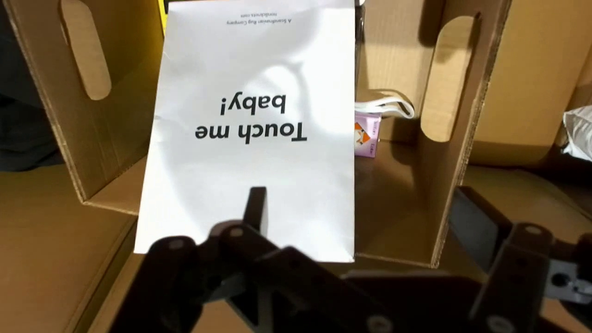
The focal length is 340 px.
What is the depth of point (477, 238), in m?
0.137
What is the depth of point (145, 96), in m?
0.474
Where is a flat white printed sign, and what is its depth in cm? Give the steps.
Pixel: (259, 171)
Endpoints: (151, 131), (353, 131)
Size in pixels = 353 − 151 = 202 px
Actual size ≈ 23.2 cm
Distance from the camera = focal length × actual size ÷ size in pixels = 340 × 23.2 ÷ 202 = 39.0 cm
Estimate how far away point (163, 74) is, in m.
0.410
